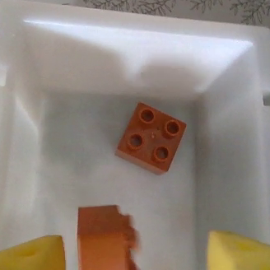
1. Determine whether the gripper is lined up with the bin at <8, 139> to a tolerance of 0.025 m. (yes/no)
no
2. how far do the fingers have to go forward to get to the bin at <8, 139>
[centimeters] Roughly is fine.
4 cm
